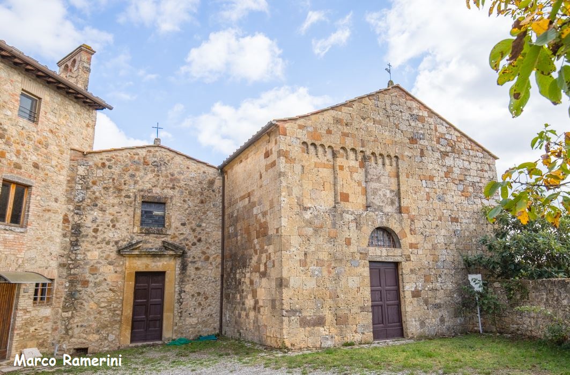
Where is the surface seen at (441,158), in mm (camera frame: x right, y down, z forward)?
(4839, -887, 12625)

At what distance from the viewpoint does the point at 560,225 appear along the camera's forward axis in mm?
10953

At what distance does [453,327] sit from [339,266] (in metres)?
4.04

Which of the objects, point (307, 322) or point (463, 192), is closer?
point (307, 322)

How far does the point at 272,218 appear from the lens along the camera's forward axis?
10.4m

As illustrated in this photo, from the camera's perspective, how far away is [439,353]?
28.5ft

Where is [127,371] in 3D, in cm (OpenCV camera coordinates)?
(-321, 374, 831)

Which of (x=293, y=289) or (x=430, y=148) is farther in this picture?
(x=430, y=148)

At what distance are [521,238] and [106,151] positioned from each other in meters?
12.1

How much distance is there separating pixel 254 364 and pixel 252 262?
332 cm

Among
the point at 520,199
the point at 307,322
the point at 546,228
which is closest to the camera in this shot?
the point at 520,199

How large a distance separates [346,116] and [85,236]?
26.5ft

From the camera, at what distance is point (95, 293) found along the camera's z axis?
11.3 metres

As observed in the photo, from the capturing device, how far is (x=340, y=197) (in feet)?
35.4

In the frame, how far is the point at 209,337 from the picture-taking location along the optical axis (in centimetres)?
1224

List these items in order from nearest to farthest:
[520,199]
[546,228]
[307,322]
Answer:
[520,199] → [307,322] → [546,228]

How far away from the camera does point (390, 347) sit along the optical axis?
9.43 m

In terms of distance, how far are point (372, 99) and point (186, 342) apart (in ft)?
29.1

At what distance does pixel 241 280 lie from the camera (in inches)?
464

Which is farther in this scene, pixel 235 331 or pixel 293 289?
pixel 235 331

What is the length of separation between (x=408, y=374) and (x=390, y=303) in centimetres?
393

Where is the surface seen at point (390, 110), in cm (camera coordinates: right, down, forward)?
(316, -230, 1220)

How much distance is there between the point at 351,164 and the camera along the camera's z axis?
11234 millimetres
